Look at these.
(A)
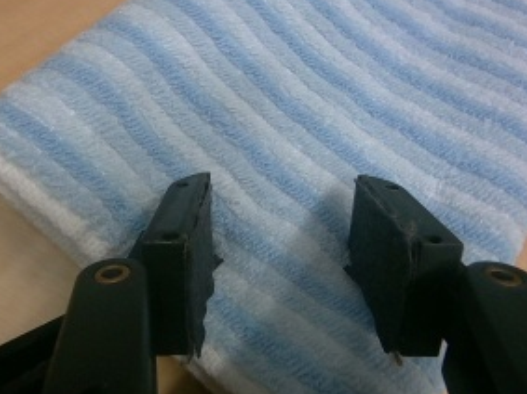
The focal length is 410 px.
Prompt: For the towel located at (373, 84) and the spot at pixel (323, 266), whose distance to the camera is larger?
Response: towel located at (373, 84)

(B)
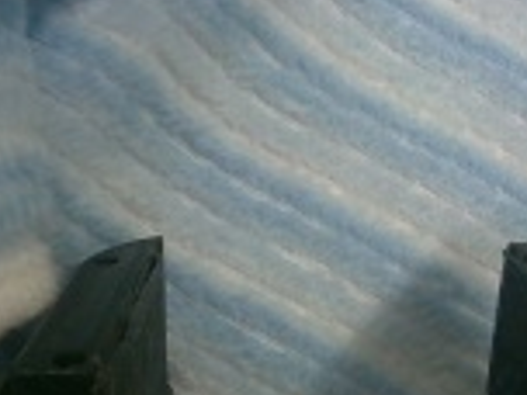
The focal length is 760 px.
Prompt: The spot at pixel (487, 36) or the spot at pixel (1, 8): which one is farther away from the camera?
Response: spot at pixel (487, 36)

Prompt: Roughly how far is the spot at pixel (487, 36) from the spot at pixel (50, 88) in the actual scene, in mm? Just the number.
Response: 70

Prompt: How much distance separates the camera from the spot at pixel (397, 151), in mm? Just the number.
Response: 121

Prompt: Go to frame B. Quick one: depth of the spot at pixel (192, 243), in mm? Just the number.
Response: 111

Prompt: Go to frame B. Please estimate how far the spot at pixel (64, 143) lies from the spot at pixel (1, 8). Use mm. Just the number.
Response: 20

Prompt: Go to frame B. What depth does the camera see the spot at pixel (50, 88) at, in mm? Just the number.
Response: 108

